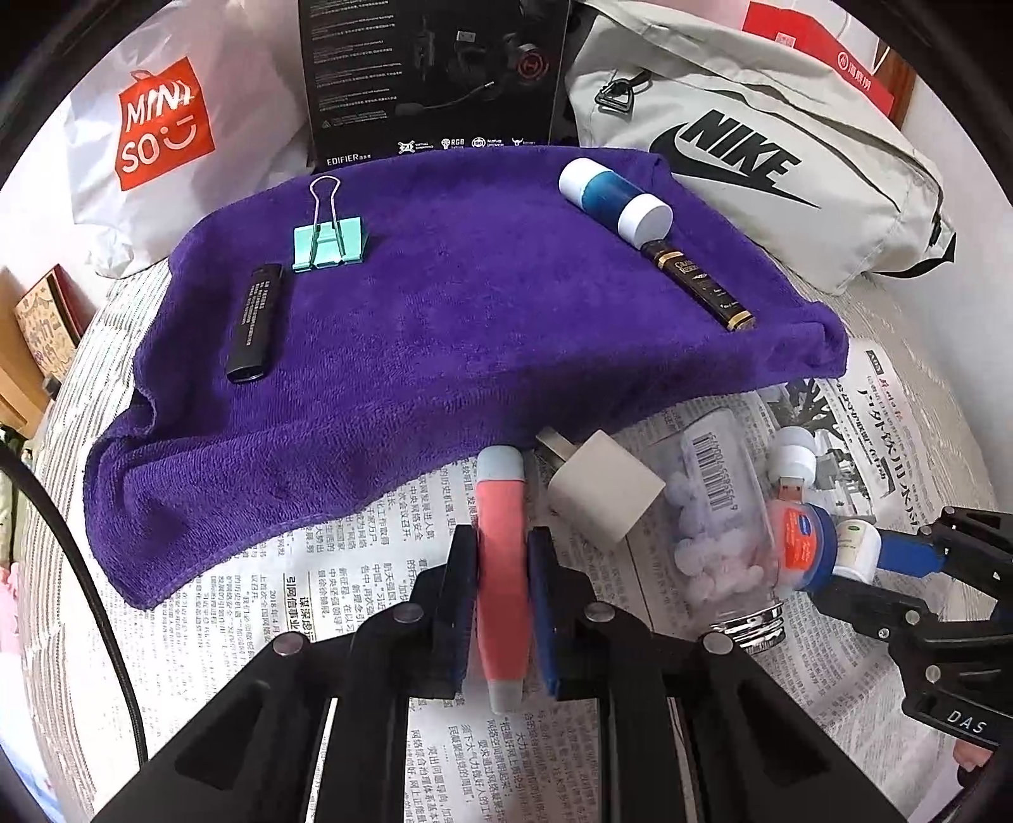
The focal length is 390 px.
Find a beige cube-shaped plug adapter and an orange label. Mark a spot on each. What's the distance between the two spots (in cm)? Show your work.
Beige cube-shaped plug adapter: at (605, 494), depth ≈ 11.1 cm
Orange label: at (801, 548), depth ≈ 10.9 cm
Gap in the image plane ≈ 8.5 cm
Depth gap = 11.1 - 10.9 = 0.2 cm
Distance = √(gap in the image plane² + depth gap²) = √(8.5² + 0.2²) = 8.5 cm
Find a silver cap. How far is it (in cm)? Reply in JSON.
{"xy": [750, 630], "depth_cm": 8.8}
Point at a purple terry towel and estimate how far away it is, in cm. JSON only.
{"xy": [456, 330], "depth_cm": 16.7}
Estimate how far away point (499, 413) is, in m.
0.117
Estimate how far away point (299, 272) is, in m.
0.185
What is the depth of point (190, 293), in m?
0.149
